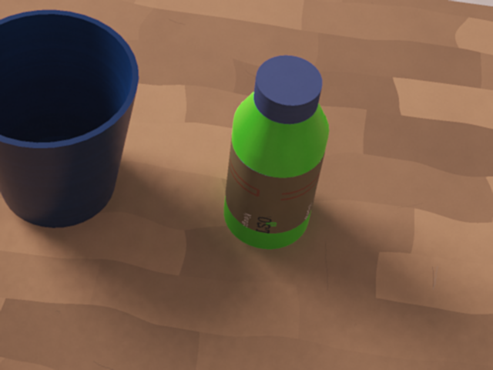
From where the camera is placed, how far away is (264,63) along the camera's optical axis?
45.4 cm

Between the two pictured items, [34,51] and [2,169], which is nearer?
[2,169]

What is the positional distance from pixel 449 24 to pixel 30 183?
0.29 meters

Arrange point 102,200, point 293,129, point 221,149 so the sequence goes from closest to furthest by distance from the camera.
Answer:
point 293,129
point 102,200
point 221,149

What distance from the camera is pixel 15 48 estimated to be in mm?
499

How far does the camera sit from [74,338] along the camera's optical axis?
0.48 m

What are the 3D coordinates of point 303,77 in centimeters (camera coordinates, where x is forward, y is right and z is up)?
(45.1, 2.5, 4.8)

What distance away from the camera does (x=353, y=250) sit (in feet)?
1.72

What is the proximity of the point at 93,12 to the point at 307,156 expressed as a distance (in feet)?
0.69

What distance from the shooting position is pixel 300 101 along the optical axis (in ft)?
1.45

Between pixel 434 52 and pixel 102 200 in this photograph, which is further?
pixel 434 52

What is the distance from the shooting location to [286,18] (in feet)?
2.04

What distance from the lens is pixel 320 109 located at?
46.8cm

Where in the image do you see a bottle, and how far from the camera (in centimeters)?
(276,154), 46.0 centimeters

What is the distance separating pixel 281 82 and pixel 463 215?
153 millimetres

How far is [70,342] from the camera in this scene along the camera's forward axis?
48.1 centimetres

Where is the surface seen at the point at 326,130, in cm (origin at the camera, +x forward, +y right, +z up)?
(47.3, 3.8, 2.6)

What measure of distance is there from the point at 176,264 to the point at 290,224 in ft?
0.20
